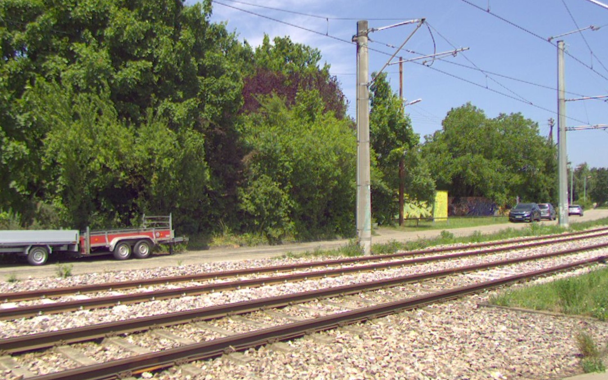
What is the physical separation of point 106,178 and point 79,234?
304 centimetres

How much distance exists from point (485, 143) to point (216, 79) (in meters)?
55.2

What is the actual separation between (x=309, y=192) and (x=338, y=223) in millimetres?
2745

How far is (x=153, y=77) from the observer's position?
19221 mm

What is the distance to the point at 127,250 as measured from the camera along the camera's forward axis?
52.3ft

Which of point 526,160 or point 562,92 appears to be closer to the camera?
point 562,92

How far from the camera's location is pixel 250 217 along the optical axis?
24.5 m

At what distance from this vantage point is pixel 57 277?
11.0 meters

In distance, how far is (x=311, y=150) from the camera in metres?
23.9

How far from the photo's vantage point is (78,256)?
15327 millimetres

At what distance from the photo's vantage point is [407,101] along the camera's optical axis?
35164 millimetres

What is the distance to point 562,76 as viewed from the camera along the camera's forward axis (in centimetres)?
3548

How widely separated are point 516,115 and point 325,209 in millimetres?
53342

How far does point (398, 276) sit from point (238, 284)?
3.89 meters

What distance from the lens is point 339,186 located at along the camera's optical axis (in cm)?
2714

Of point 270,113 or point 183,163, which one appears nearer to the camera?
point 183,163

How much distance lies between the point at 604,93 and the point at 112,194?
28517mm

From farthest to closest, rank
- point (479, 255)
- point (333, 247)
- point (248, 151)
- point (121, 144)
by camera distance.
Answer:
point (248, 151), point (333, 247), point (479, 255), point (121, 144)

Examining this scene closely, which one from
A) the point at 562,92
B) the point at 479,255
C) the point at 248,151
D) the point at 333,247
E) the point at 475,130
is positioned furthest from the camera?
the point at 475,130

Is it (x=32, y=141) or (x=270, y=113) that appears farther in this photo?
(x=270, y=113)

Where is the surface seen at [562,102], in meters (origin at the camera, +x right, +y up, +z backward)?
(15.23, 5.02, -35.45)

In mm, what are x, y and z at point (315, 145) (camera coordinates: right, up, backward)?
(430, 1788, -23550)

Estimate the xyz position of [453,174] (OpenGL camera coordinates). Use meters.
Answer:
(17.34, 1.73, -68.31)
